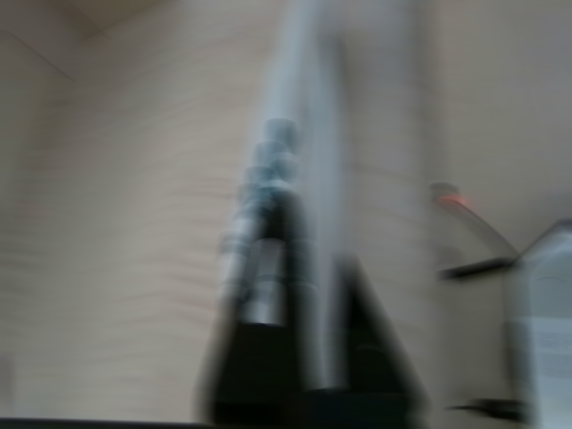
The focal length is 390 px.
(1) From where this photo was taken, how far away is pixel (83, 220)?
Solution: Pixel (83, 220) sits about 28.2 cm away.
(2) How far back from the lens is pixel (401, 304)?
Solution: Its depth is about 16.5 cm.
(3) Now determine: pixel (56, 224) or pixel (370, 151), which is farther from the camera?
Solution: It would be pixel (56, 224).
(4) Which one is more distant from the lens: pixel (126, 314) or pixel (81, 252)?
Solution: It's pixel (81, 252).
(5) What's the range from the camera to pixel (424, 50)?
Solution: Pixel (424, 50) sits about 24.0 cm away.
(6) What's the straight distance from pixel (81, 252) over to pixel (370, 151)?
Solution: Looks like 20.8 cm.
